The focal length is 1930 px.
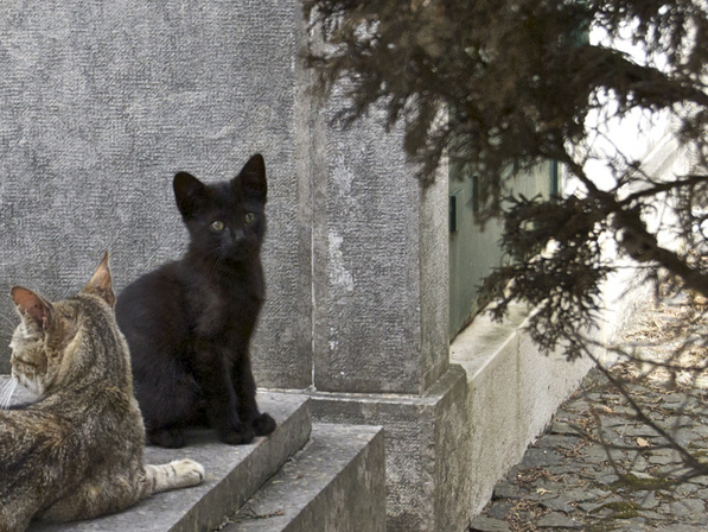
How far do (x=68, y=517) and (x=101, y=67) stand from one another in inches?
69.9

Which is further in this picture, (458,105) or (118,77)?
(118,77)

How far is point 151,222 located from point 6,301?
501mm

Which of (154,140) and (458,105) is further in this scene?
(154,140)

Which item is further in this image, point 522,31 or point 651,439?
point 651,439

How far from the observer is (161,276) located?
514cm

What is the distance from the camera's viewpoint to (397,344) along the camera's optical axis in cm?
575

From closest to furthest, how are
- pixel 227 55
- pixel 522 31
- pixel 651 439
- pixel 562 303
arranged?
pixel 522 31, pixel 562 303, pixel 227 55, pixel 651 439

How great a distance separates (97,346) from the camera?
4.54 meters

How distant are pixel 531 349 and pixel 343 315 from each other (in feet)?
4.90

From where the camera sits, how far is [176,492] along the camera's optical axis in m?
4.54

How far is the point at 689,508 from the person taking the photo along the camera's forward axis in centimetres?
655

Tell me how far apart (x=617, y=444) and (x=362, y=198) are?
197 centimetres

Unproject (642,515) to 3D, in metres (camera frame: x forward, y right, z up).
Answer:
(6.47, 0.95, -0.82)

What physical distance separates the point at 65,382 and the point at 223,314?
0.61 meters

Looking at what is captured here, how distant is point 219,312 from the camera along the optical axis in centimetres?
497

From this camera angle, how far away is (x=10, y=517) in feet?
13.5

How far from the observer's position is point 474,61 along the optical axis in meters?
3.27

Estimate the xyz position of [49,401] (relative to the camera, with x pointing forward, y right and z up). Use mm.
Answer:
(4435, -704, -314)

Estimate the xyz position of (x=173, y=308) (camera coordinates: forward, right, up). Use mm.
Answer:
(5031, -471, -110)

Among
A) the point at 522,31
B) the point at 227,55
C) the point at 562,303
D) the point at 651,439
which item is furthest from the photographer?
the point at 651,439

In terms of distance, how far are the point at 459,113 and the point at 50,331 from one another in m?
1.56

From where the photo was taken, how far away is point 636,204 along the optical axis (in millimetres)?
3623
